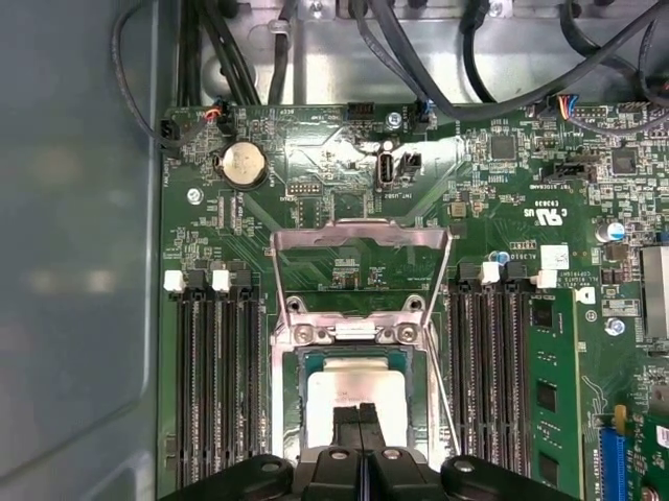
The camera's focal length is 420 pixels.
The depth of the coin battery @ (243, 163) is 190 mm.
From where the picture was taken, the spot at pixel (233, 179) is about 190 mm away.
In this image, the depth of the spot at pixel (348, 275) is roughly 192 mm.
From the coin battery @ (243, 163) to the spot at pixel (270, 37) it is 80 mm.
Out of the spot at pixel (505, 371) and the spot at pixel (270, 37), the one further from the camera is the spot at pixel (270, 37).
The distance between the camera and the spot at pixel (60, 347) comes out to 126 mm.
In this image, the depth of the spot at pixel (652, 225) is roughly 194 mm.
Straight-line distance, the spot at pixel (348, 275) to the spot at pixel (652, 225): 146 mm.
